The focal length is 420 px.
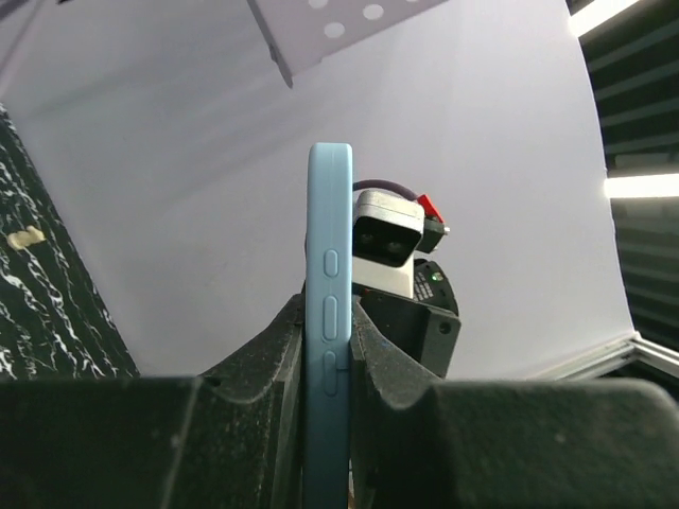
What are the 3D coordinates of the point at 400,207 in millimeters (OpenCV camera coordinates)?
(41, -30, 250)

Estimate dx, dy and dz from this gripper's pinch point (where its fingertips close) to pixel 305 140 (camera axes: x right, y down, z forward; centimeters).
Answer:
(-4.5, -22.4, 58.0)

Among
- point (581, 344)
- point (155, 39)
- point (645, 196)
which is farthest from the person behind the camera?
point (645, 196)

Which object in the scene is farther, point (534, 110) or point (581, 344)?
point (581, 344)

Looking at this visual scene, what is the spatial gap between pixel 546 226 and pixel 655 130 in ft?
5.981

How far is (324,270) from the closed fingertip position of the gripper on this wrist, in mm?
41

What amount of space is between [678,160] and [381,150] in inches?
79.36

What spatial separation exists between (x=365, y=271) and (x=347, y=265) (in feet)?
0.511

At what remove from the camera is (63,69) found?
718 mm

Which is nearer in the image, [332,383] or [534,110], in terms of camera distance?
[332,383]

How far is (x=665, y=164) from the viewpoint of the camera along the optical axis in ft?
6.666

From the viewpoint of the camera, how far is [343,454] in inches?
4.05

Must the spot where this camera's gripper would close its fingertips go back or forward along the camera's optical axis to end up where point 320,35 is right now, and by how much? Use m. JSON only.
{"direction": "forward", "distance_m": 0.262}

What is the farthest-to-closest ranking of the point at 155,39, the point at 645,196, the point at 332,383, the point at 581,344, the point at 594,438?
the point at 645,196
the point at 581,344
the point at 155,39
the point at 332,383
the point at 594,438

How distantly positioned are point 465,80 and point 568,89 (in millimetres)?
184

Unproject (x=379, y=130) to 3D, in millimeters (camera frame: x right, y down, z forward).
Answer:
(83, -222, 726)

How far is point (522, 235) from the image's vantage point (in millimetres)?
779

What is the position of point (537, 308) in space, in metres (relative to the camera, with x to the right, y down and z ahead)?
(0.407, 0.099, 0.818)

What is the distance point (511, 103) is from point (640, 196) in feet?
6.116

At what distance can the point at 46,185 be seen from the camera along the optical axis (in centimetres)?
71.5

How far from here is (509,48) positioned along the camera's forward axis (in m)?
0.705

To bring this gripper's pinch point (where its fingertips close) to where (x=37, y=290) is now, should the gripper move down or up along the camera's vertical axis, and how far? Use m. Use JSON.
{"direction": "down", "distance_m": 0.028}

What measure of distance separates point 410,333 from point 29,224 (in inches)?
25.26

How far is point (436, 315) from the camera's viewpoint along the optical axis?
250 millimetres

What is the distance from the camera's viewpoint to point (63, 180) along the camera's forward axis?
2.405 feet

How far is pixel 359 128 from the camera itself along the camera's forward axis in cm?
72.5

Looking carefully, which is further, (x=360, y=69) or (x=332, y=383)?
(x=360, y=69)
